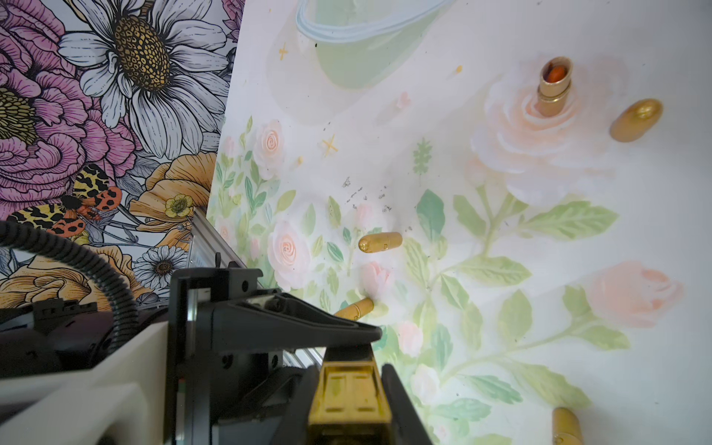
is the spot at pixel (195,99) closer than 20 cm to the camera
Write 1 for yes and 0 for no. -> 0
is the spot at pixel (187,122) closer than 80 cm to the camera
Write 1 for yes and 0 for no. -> 1
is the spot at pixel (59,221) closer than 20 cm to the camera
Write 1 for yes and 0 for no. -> 0
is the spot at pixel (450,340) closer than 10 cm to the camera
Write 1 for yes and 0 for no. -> 0
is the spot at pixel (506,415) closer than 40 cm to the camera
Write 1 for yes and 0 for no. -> 1
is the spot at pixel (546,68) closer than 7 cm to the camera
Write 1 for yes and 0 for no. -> 0
